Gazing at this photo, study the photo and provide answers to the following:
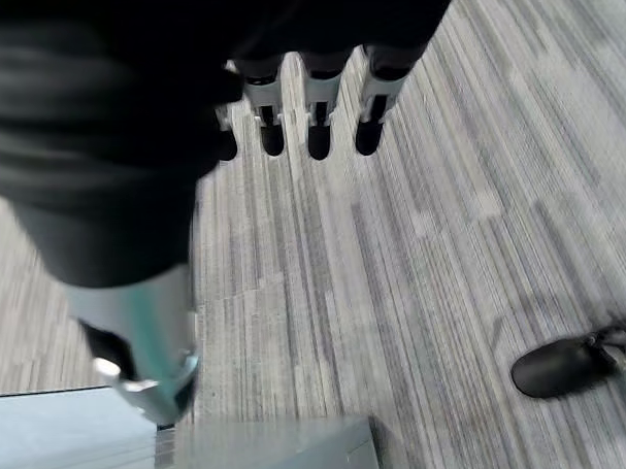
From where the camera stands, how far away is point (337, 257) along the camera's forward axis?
24.57 inches

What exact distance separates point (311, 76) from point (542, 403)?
0.512 m

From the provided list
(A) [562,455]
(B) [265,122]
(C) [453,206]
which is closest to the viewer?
(B) [265,122]

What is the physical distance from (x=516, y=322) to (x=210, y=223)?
651mm

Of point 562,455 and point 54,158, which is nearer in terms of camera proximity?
point 54,158

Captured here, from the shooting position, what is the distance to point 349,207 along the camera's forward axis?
645mm

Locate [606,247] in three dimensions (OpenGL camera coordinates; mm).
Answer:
(392, -19, -459)

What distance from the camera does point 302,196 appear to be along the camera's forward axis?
70.3 centimetres

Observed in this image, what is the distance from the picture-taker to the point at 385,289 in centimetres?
56.6

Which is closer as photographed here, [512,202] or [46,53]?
[46,53]

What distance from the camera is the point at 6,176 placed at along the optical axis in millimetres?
42

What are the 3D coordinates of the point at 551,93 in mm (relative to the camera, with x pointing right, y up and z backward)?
(380, 225, -557)

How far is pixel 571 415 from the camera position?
16.43 inches

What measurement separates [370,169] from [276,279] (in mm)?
290

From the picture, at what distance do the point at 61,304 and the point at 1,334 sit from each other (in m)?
0.349

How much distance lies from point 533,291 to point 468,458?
24.8cm

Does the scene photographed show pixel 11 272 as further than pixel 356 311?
Yes

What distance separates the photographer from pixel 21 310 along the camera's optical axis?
103.5 cm

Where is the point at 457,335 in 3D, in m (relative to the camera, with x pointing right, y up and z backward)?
(0.216, -0.153, -0.500)

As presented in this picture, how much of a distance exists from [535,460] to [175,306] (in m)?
0.549

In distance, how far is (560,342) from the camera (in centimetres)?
44.1

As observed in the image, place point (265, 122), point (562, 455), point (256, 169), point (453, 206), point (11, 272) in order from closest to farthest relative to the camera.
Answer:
point (265, 122) < point (562, 455) < point (453, 206) < point (256, 169) < point (11, 272)

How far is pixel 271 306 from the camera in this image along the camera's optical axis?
0.657 metres
